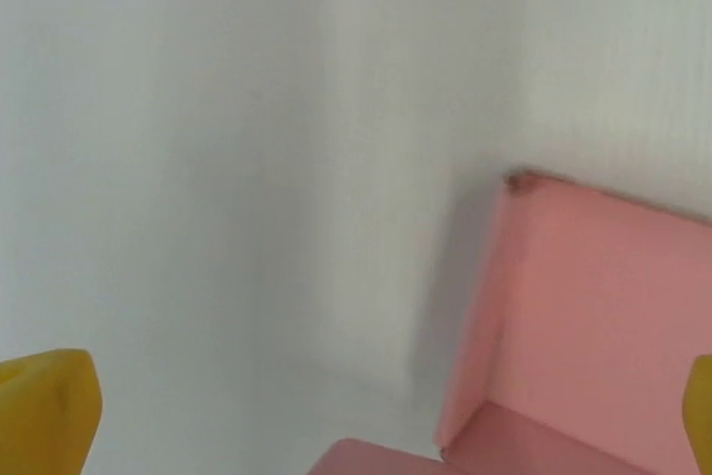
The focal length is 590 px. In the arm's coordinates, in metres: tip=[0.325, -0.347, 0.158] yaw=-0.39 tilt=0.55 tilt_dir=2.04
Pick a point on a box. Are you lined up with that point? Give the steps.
Box: pixel (604, 291)
Spot straight below the gripper: (553, 216)
Offset right in the image ≈ 0.019 m
Offset up in the image ≈ -0.027 m
Image right, in the arm's axes = (cos(yaw), sin(yaw)) = (cos(-0.39), sin(-0.39)) = (0.925, -0.380)
Image up, in the arm's axes = (-sin(yaw), cos(yaw)) = (0.380, 0.925)
Move = offset right × image right + offset up × image up = 0.019 × (0.925, -0.380) + (-0.027) × (0.380, 0.925) = (0.007, -0.032) m
New position = tip + move = (0.325, -0.347) + (0.007, -0.032) = (0.332, -0.379) m
Distance to move = √(0.007² + (-0.032)²) = 0.033 m
Lined up (within 0.02 m)? 0.033 ≥ 0.02, so no
